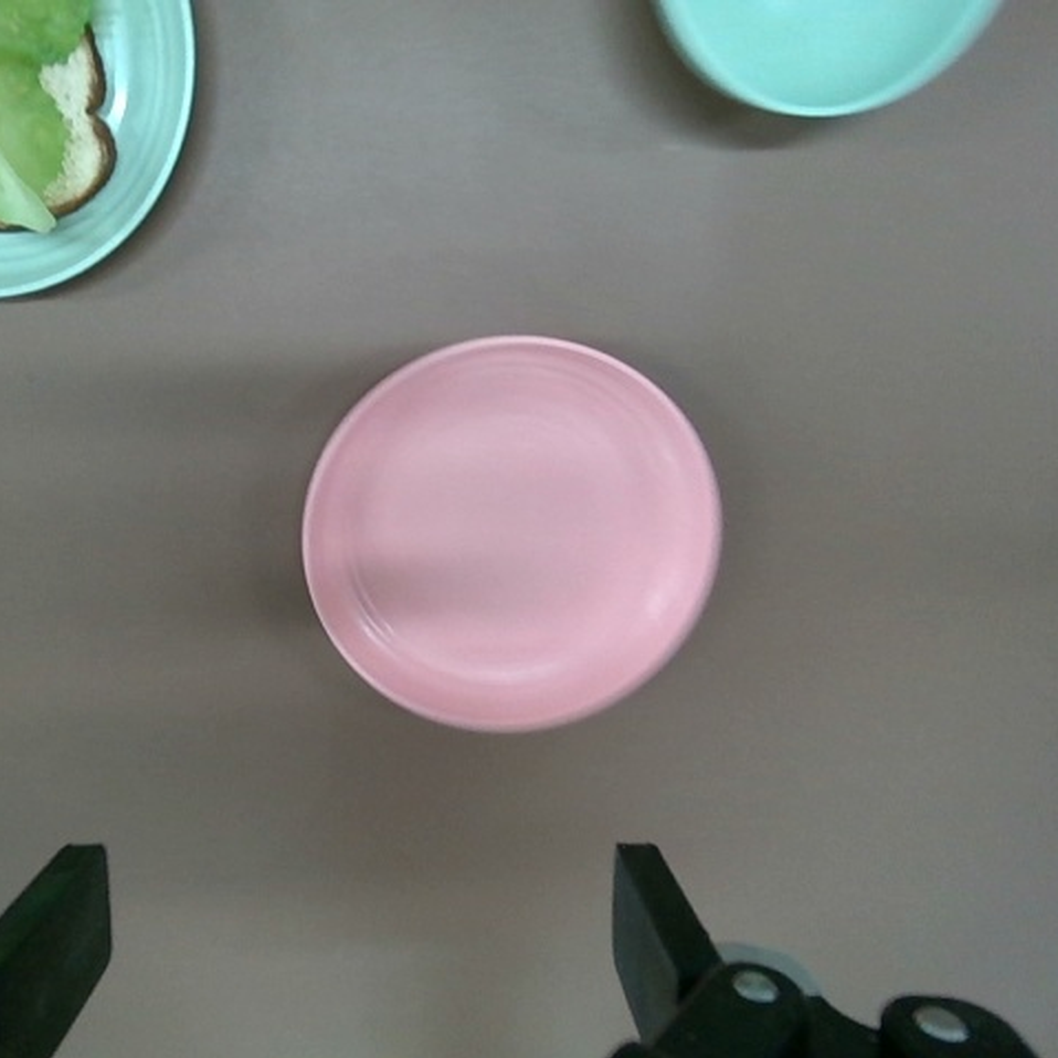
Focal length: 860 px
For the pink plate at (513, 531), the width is 19.9 centimeters.
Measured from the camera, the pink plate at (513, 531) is 42.8 centimeters away.
